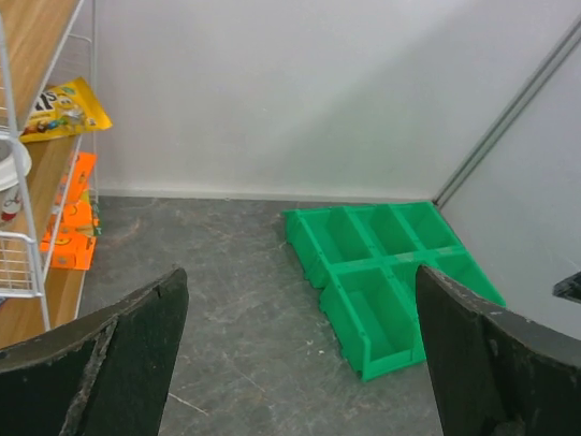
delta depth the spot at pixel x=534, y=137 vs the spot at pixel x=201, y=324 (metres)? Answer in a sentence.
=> In this image, the spot at pixel x=534, y=137 is behind the spot at pixel x=201, y=324 by roughly 0.269 meters.
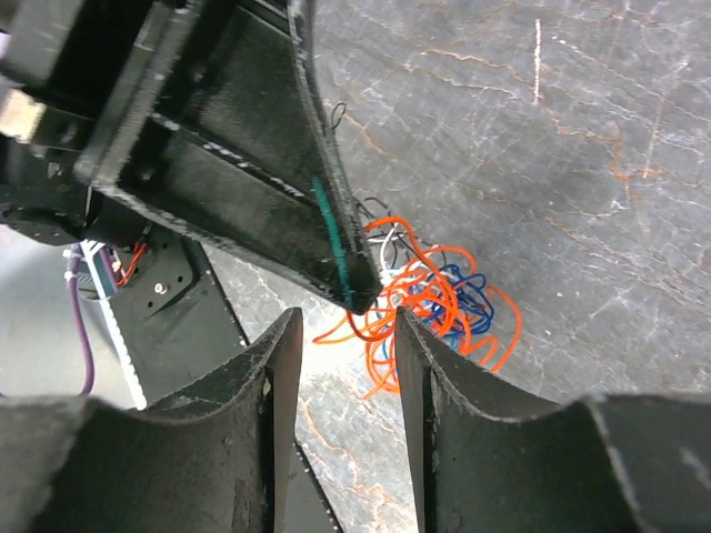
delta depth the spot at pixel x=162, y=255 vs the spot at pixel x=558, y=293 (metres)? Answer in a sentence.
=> In this image, the spot at pixel x=162, y=255 is behind the spot at pixel x=558, y=293 by roughly 0.123 meters.
